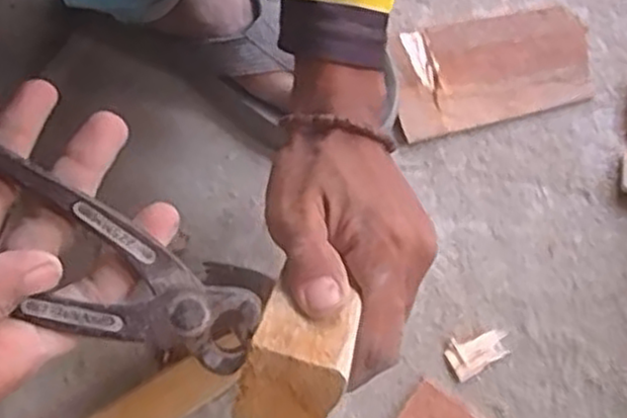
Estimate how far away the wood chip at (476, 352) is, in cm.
43.7
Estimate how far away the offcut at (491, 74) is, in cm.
52.7
